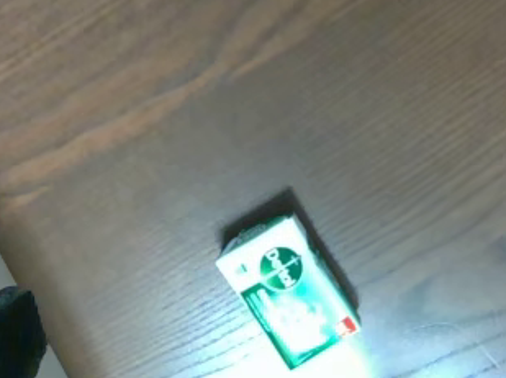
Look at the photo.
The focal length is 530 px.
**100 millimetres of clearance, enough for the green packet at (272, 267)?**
yep

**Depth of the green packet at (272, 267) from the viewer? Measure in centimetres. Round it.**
33 centimetres

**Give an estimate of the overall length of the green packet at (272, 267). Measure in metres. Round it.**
0.09 metres

